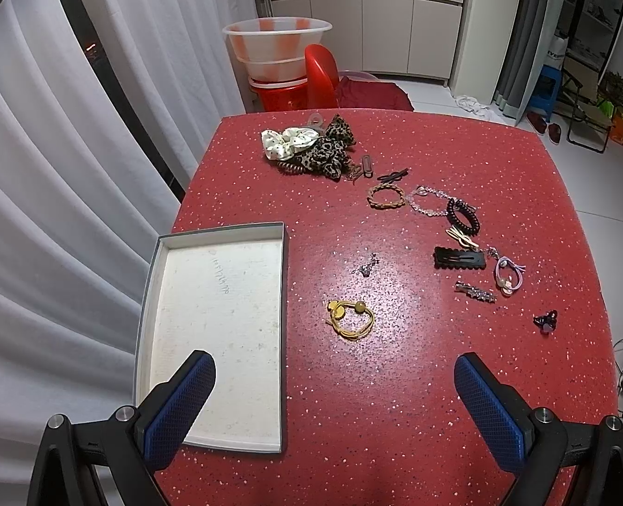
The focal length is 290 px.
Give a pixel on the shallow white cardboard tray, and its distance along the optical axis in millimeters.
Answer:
[219, 325], 357 millimeters

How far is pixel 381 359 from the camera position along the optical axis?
315mm

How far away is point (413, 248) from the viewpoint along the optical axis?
381 mm

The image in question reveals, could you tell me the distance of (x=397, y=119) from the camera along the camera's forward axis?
1.739 ft

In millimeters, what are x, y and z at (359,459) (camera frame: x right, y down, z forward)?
(51, 234, 260)

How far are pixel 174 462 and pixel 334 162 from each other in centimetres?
50.2

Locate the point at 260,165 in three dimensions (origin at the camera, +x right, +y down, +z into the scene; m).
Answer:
(-0.094, -0.161, 0.500)

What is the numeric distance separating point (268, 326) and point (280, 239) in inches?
5.02

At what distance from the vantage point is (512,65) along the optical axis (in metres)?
1.077

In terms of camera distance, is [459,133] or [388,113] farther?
[388,113]

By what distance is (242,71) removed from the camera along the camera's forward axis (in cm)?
108.9

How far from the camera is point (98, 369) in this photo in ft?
1.461

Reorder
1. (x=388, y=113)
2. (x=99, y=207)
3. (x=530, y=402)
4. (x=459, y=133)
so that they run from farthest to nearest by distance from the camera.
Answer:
(x=388, y=113) > (x=459, y=133) > (x=99, y=207) > (x=530, y=402)

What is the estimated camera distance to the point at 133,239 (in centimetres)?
54.5

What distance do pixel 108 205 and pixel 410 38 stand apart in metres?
1.719

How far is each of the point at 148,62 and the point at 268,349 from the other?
0.681 metres

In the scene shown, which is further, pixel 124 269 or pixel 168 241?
pixel 124 269

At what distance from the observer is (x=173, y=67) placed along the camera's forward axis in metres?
0.581
